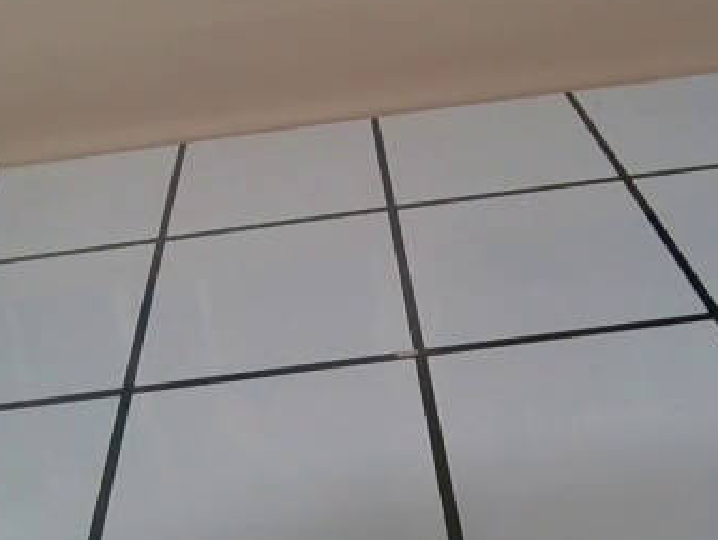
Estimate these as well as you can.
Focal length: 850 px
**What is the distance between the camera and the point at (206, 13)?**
461 mm

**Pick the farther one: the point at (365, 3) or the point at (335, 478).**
the point at (365, 3)

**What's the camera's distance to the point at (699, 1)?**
474 mm

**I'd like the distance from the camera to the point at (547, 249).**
327 mm

